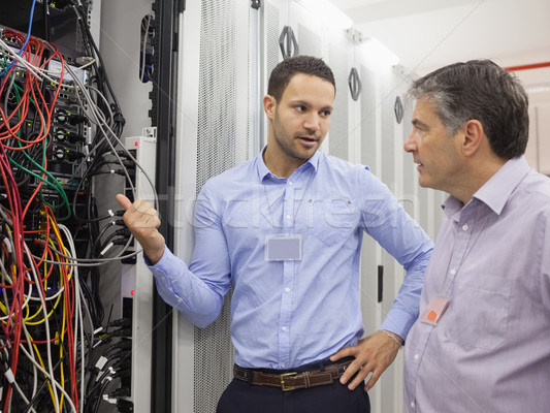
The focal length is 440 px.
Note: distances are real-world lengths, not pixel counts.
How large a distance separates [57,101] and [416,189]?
93.5 inches

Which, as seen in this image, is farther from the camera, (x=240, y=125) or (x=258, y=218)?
(x=240, y=125)

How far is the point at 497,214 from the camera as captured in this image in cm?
94

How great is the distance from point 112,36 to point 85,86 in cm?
31

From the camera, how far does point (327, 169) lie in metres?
1.52

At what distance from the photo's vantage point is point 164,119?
4.84ft

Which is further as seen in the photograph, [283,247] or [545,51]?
[545,51]

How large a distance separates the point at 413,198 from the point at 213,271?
2.00 metres

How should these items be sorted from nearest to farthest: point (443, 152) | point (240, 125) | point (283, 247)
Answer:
1. point (443, 152)
2. point (283, 247)
3. point (240, 125)

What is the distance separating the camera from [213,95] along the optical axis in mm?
1594

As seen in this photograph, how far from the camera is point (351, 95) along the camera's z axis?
2354 millimetres

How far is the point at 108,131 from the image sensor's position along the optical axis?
161cm

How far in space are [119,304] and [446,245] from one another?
1170mm

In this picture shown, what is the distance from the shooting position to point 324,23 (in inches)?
85.1

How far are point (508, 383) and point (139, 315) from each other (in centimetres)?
105

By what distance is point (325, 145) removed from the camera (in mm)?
2112

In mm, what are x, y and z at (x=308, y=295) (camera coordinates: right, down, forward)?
(101, 272, 1351)

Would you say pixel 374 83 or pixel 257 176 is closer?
pixel 257 176

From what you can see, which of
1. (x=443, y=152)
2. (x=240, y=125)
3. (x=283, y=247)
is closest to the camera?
(x=443, y=152)

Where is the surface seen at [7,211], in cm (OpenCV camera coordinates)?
(-82, 1, 136)

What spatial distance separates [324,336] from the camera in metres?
1.31

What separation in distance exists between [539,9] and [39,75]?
2.51 meters

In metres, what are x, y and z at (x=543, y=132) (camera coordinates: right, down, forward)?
(1.43, -0.39, 2.36)
